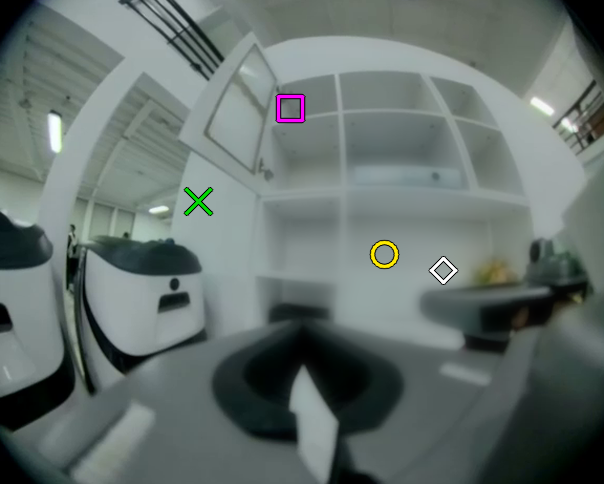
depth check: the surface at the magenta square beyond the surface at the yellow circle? Yes
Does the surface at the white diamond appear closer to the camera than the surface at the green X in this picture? Yes
